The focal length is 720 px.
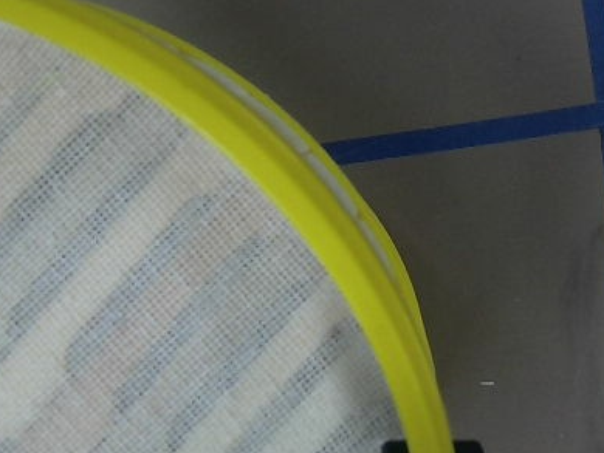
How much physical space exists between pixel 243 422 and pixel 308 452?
0.020 meters

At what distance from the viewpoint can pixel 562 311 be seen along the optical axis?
281mm

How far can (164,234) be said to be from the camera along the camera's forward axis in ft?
0.635

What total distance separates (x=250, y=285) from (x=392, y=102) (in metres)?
0.132

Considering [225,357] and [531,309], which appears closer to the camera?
[225,357]

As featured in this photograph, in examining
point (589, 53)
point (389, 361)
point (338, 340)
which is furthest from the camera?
point (589, 53)

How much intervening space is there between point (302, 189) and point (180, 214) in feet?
0.225

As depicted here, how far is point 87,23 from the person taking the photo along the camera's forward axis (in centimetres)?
13.2

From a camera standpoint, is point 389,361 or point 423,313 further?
point 423,313

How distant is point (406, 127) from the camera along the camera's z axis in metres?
0.291

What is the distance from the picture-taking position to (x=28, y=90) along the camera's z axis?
189 millimetres

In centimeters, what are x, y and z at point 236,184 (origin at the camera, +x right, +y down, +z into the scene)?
(-1.6, -1.0, 18.2)

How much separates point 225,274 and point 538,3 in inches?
7.14

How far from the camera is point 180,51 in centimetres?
14.9

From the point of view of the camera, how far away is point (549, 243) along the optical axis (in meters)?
0.282

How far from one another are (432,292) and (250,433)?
11.8 cm

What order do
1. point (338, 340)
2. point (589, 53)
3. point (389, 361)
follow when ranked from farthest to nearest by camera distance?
point (589, 53), point (338, 340), point (389, 361)

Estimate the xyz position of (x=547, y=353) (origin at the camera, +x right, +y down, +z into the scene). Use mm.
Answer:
(99, 52, 282)

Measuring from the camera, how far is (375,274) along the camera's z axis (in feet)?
0.431

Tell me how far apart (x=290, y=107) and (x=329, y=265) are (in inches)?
6.95

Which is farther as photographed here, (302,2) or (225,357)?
(302,2)

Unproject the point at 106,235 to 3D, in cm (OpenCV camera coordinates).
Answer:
(-5.2, 0.2, 19.8)

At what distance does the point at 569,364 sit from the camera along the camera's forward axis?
0.281m
